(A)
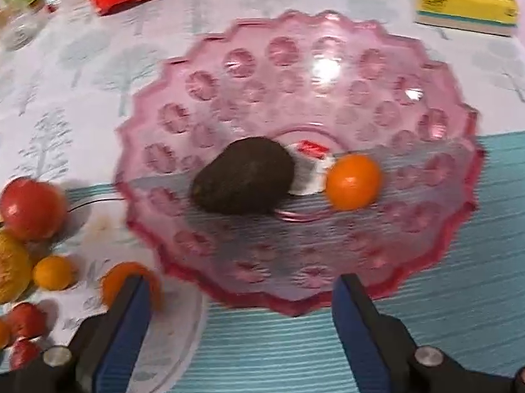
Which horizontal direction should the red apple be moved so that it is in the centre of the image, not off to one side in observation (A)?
Right
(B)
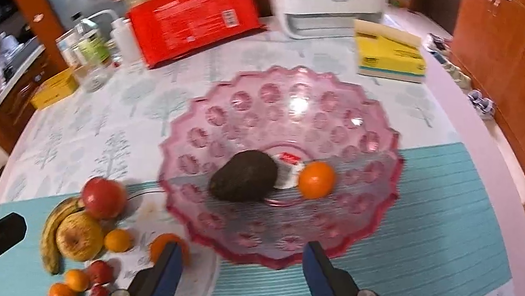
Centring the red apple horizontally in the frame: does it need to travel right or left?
Right
